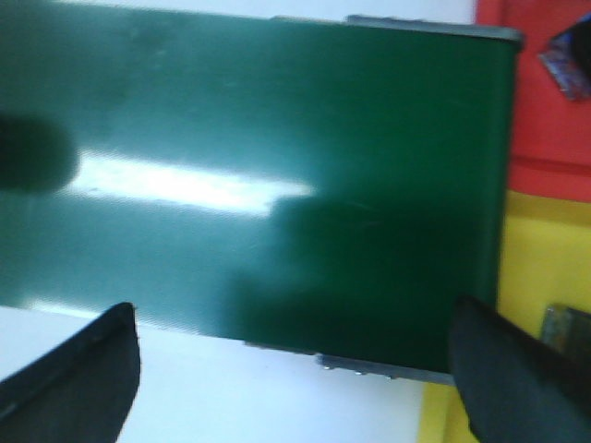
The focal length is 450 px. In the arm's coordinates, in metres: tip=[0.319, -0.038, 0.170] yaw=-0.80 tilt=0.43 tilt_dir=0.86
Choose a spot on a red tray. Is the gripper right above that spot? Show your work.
Red tray: pixel (545, 112)
Going straight down, the gripper lands at: (311, 295)
Gap right in the picture ~ 0.136 m
Gap up in the picture ~ 0.096 m
Picture right, in the arm's axes = (cos(yaw), sin(yaw)) = (cos(-0.80), sin(-0.80)) = (0.697, -0.717)
Picture up, in the arm's axes = (-sin(yaw), cos(yaw)) = (0.717, 0.697)
Move = gap right * picture right + gap up * picture up = 0.136 * (0.697, -0.717) + 0.096 * (0.717, 0.697) = (0.164, -0.031) m
New position = tip + move = (0.319, -0.038) + (0.164, -0.031) = (0.483, -0.069) m
Length of the move = sqrt(0.164**2 + (-0.031)**2) = 0.167 m
Lined up (within 0.02 m)? 0.167 >= 0.02, so no
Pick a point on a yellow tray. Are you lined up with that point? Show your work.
Yellow tray: pixel (545, 257)
Going straight down, the gripper lands at: (311, 295)
Gap right in the picture ~ 0.133 m
Gap up in the picture ~ 0.012 m
Picture right, in the arm's axes = (cos(yaw), sin(yaw)) = (cos(-0.80), sin(-0.80)) = (0.697, -0.717)
Picture up, in the arm's axes = (-sin(yaw), cos(yaw)) = (0.717, 0.697)
Move = gap right * picture right + gap up * picture up = 0.133 * (0.697, -0.717) + 0.012 * (0.717, 0.697) = (0.101, -0.087) m
New position = tip + move = (0.319, -0.038) + (0.101, -0.087) = (0.420, -0.125) m
Length of the move = sqrt(0.101**2 + (-0.087)**2) = 0.133 m
Lined up (within 0.02 m)? 0.133 >= 0.02, so no
